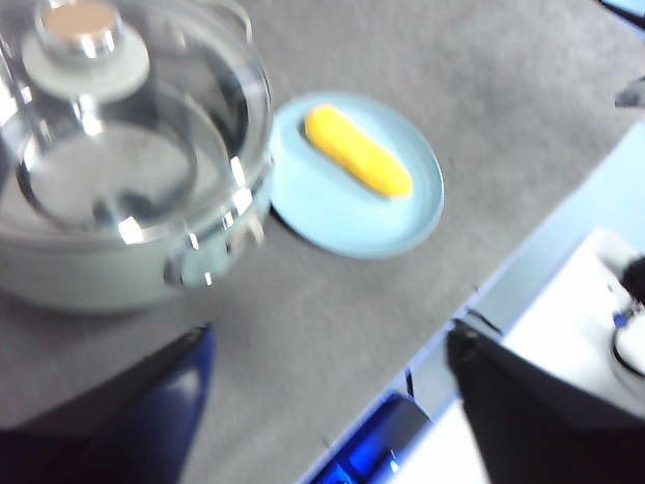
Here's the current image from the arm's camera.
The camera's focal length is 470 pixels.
true distance the steamer at (96, 265) to the spot at (37, 201): 13.7 cm.
depth to the spot at (37, 201): 38.4 cm.
camera range to the steamer at (96, 265): 29.2 cm.
depth to the spot at (140, 206): 40.9 cm.
the spot at (379, 144) depth estimate: 52.6 cm.
distance from the spot at (284, 138) to the spot at (314, 305): 18.4 cm.
the spot at (239, 166) depth: 33.0 cm.
